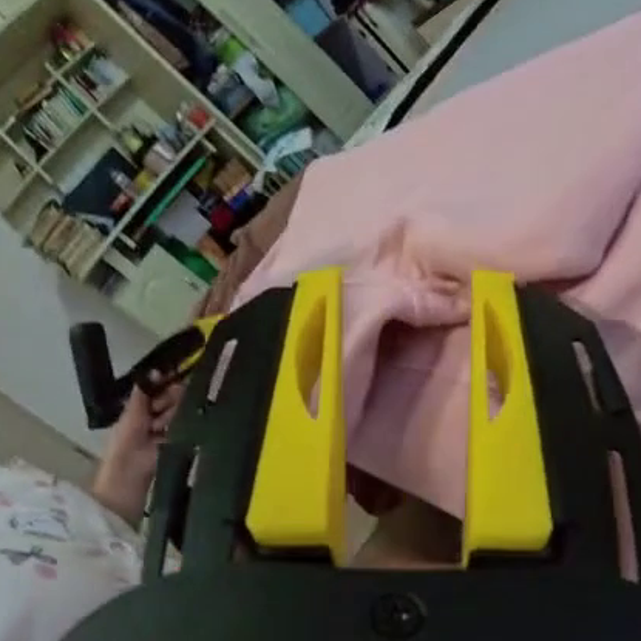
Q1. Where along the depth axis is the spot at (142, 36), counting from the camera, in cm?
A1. 235.8 cm.

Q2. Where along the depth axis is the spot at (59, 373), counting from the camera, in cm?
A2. 294.9 cm.

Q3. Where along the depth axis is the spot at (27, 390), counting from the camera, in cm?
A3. 284.4 cm.

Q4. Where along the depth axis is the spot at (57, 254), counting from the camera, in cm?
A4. 238.5 cm.

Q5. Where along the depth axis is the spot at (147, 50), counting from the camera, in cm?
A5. 238.1 cm.

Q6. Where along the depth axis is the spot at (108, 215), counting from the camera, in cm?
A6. 261.1 cm.

